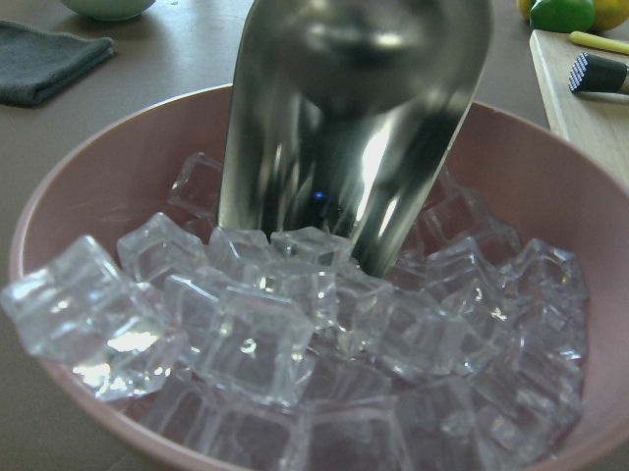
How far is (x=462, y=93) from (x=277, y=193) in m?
0.080

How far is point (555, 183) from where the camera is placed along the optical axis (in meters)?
0.194

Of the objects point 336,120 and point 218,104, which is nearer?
point 336,120

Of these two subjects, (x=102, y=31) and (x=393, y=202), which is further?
(x=102, y=31)

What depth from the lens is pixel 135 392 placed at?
0.396 feet

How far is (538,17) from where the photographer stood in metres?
0.511

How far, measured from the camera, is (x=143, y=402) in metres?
0.124

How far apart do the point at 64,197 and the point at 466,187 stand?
176 mm

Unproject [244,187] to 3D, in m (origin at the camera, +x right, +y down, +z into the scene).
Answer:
(-0.030, -0.021, 0.191)

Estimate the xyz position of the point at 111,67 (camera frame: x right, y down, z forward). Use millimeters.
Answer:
(-196, -165, 439)

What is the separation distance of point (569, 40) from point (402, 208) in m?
0.437

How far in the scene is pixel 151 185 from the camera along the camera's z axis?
216 mm

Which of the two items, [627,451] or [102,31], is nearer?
[627,451]

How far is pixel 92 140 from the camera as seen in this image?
187 millimetres

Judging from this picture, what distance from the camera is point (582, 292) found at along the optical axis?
0.176 metres

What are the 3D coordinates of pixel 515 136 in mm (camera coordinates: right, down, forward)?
(88, -44, 200)

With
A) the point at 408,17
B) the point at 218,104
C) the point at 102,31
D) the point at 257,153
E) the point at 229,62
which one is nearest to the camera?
the point at 408,17

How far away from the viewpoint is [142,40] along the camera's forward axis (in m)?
0.487

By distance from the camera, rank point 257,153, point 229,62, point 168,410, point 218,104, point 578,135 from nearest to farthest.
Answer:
point 168,410 < point 257,153 < point 218,104 < point 578,135 < point 229,62

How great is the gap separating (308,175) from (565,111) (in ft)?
0.966

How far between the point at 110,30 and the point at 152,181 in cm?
38.1

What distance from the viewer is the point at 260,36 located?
0.178m

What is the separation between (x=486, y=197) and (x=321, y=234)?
91 mm
